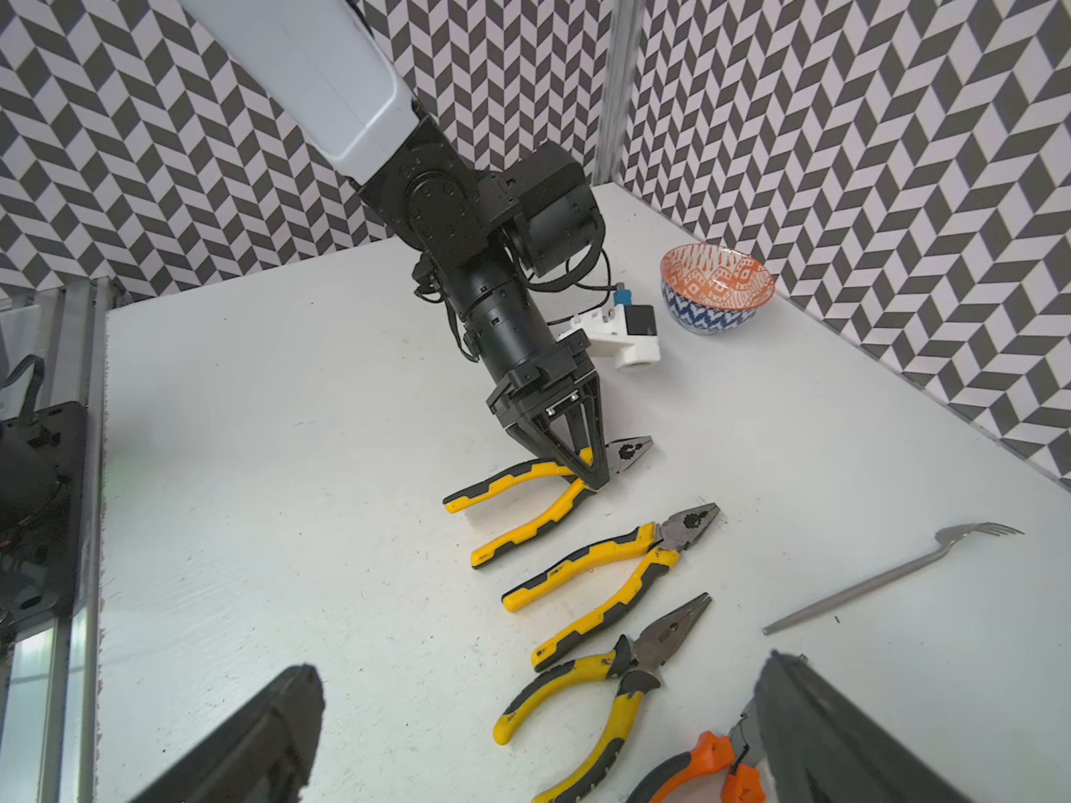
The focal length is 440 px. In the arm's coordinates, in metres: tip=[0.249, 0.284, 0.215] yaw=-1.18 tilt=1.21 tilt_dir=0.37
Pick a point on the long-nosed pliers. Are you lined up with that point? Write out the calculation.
Long-nosed pliers: at (646, 654)
Going straight down, the gripper lands at: (497, 789)
Offset right in the picture ≈ 0.092 m
Offset up in the picture ≈ 0.064 m
Picture right, in the arm's axes = (cos(yaw), sin(yaw)) = (cos(-1.18), sin(-1.18)) = (0.381, -0.925)
Picture up, in the arm's axes = (-sin(yaw), cos(yaw)) = (0.925, 0.381)
Move = offset right · picture right + offset up · picture up = 0.092 · (0.381, -0.925) + 0.064 · (0.925, 0.381) = (0.094, -0.061) m
New position = tip + move = (0.249, 0.284) + (0.094, -0.061) = (0.343, 0.223) m
Distance to move = √(0.094² + (-0.061)²) = 0.112 m
Lined up (within 0.02 m)? 0.112 ≥ 0.02, so no
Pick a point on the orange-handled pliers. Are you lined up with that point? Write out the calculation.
Orange-handled pliers: at (703, 763)
Going straight down, the gripper lands at: (497, 789)
Offset right in the picture ≈ 0.111 m
Offset up in the picture ≈ 0.010 m
Picture right, in the arm's axes = (cos(yaw), sin(yaw)) = (cos(-1.18), sin(-1.18)) = (0.381, -0.925)
Picture up, in the arm's axes = (-sin(yaw), cos(yaw)) = (0.925, 0.381)
Move = offset right · picture right + offset up · picture up = 0.111 · (0.381, -0.925) + 0.010 · (0.925, 0.381) = (0.052, -0.099) m
New position = tip + move = (0.249, 0.284) + (0.052, -0.099) = (0.301, 0.185) m
Distance to move = √(0.052² + (-0.099)²) = 0.112 m
Lined up (within 0.02 m)? 0.112 ≥ 0.02, so no
